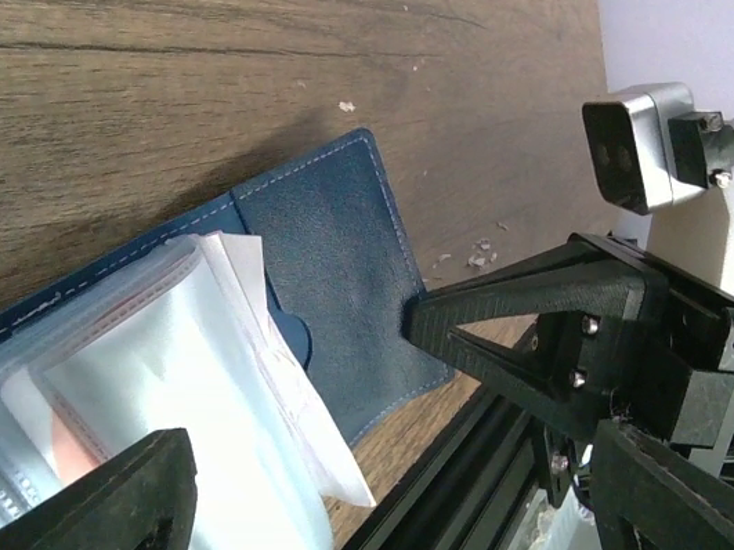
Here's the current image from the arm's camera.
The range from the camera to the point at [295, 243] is 6.6 inches.
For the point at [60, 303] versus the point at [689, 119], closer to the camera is the point at [60, 303].
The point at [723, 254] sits 6.9 inches from the camera.
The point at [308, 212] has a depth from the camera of 6.7 inches.
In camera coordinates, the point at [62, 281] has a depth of 4.9 inches.
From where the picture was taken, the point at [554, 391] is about 7.8 inches away.
